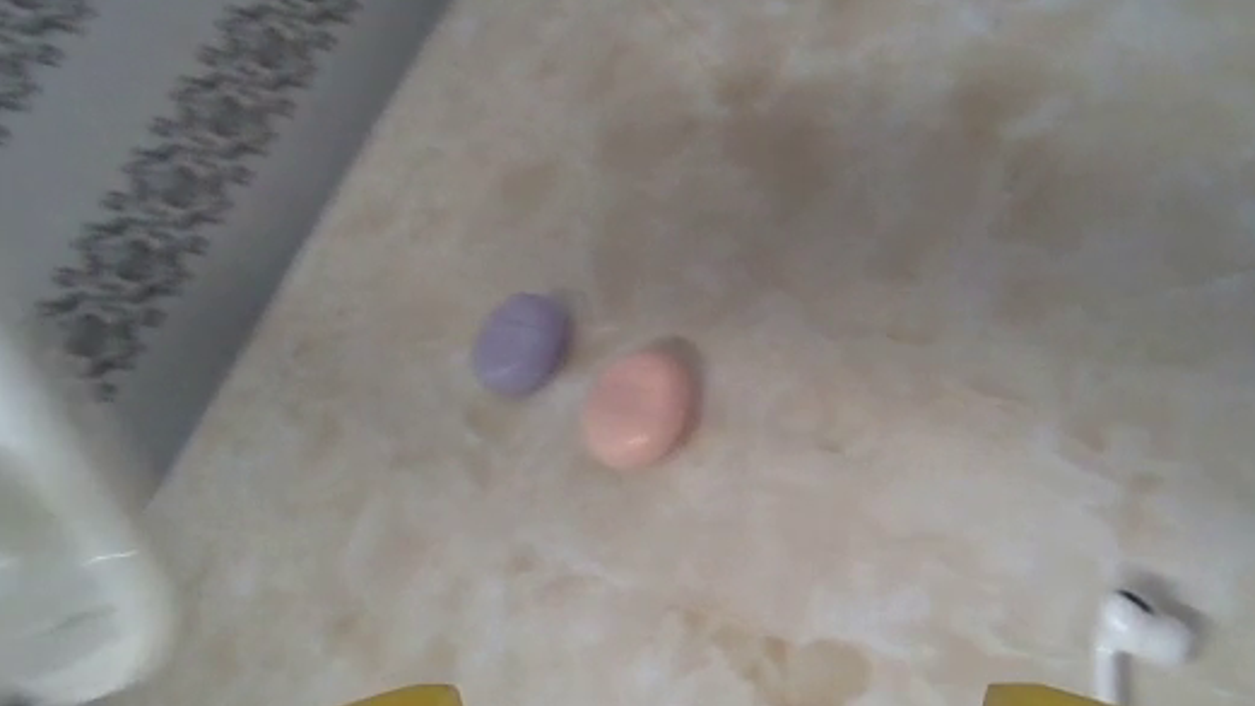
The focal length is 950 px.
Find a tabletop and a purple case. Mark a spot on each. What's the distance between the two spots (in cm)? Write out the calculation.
Tabletop: at (1032, 148), depth ~ 32.7 cm
Purple case: at (521, 343), depth ~ 42.2 cm
Offset across the image ~ 20.6 cm
Depth offset = 42.2 - 32.7 = 9.5 cm
Straight-line distance = sqrt(offset across the image**2 + depth offset**2) = sqrt(20.6**2 + 9.5**2) = 22.7 cm
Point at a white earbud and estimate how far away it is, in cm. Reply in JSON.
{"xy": [1135, 634], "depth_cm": 23.0}
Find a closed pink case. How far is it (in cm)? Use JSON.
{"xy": [639, 408], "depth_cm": 35.9}
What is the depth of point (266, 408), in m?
0.59
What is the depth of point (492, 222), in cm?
52.3
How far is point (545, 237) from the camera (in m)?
0.48
